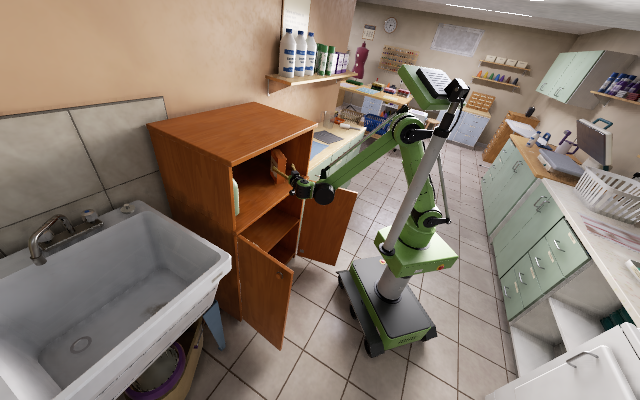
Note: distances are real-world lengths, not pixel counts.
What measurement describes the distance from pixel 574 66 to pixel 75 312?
5.358 meters

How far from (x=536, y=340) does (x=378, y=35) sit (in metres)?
6.226

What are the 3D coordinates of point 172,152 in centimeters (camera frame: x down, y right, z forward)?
(-19.8, -61.5, 96.8)

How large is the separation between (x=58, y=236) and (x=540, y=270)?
260.0 centimetres

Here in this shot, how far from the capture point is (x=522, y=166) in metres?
2.478

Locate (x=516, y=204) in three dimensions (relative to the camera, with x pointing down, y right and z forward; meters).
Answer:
(0.044, 1.943, 2.294)

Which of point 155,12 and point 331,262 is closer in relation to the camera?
point 155,12

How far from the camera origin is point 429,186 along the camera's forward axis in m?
1.110

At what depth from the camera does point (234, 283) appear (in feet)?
4.200

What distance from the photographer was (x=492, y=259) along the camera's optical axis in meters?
2.399

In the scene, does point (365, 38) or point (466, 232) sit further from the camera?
point (365, 38)

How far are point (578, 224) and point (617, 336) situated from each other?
897mm

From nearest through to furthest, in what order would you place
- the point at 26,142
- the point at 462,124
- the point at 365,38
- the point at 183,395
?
the point at 26,142 < the point at 183,395 < the point at 462,124 < the point at 365,38

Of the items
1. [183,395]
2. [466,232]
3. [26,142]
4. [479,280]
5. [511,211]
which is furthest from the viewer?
[466,232]

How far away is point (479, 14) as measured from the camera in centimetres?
411.1

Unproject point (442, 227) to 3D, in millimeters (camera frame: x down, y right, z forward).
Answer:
(321, 1428, 2704)

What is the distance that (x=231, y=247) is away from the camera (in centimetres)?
110.8

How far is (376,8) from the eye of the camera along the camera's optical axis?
17.308 ft

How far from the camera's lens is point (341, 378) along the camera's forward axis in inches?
53.39

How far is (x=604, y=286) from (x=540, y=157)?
1.576 m

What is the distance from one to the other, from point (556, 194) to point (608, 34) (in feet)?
11.400

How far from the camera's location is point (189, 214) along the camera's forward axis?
3.778 feet

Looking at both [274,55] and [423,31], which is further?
[423,31]
